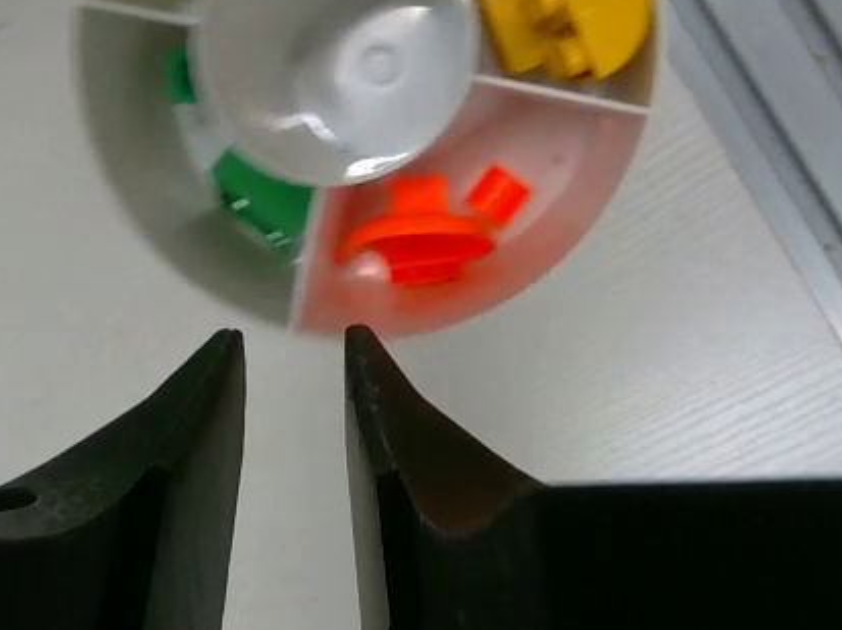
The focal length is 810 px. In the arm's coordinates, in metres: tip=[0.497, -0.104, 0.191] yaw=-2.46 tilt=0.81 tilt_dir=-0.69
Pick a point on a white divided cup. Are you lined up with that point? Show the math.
White divided cup: at (333, 39)
Going straight down, the gripper lands at: (374, 274)
Offset right in the picture ≈ -0.016 m
Offset up in the picture ≈ 0.075 m
Picture right, in the arm's axes = (cos(yaw), sin(yaw)) = (cos(-2.46), sin(-2.46)) = (-0.777, -0.630)
Picture up, in the arm's axes = (-sin(yaw), cos(yaw)) = (0.630, -0.777)
Move = offset right · picture right + offset up · picture up = -0.016 · (-0.777, -0.630) + 0.075 · (0.630, -0.777) = (0.060, -0.048) m
Goal = tip + move = (0.497, -0.104) + (0.060, -0.048) = (0.557, -0.152) m
Length of the move = √(0.060² + (-0.048)²) = 0.077 m
Lined up (within 0.02 m)? 0.077 ≥ 0.02, so no
